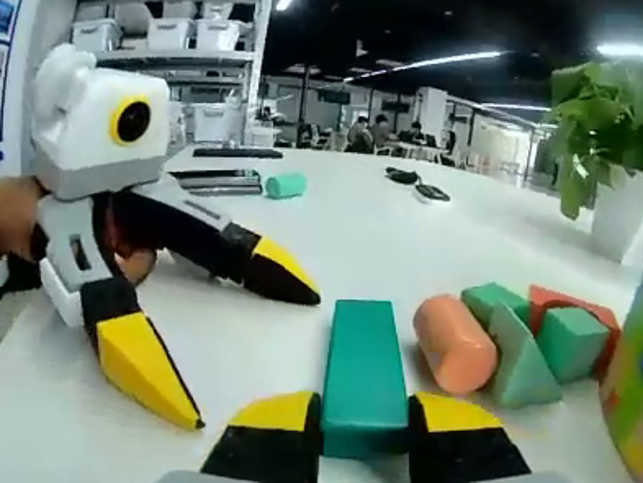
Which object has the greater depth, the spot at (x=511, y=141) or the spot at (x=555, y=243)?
The spot at (x=511, y=141)
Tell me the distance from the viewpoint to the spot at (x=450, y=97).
Approx. 5.34 m
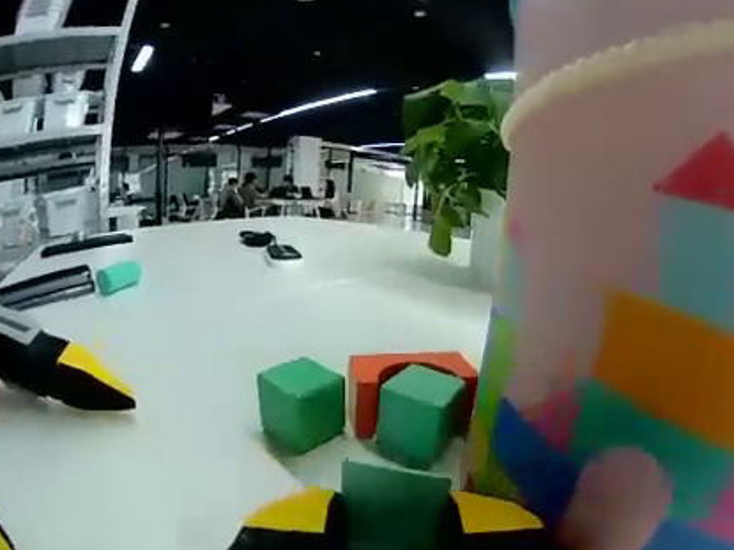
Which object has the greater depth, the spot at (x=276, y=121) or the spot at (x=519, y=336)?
The spot at (x=276, y=121)
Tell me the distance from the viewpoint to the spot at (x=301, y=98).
Approx. 5.07 m
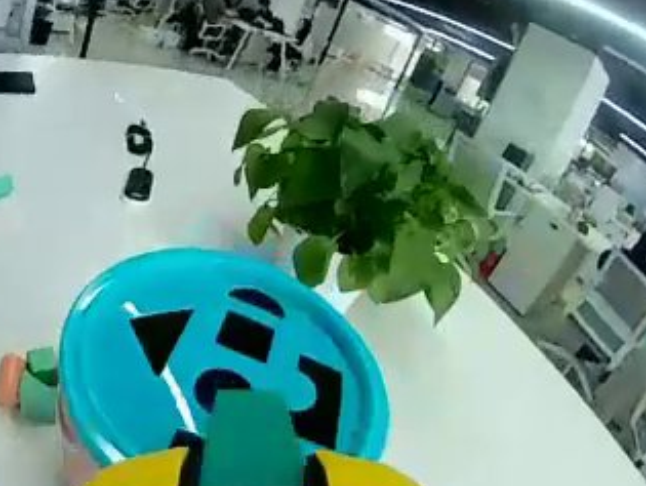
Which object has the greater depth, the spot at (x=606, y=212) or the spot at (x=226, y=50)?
The spot at (x=226, y=50)
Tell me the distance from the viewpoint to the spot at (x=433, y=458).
Approx. 0.50 m
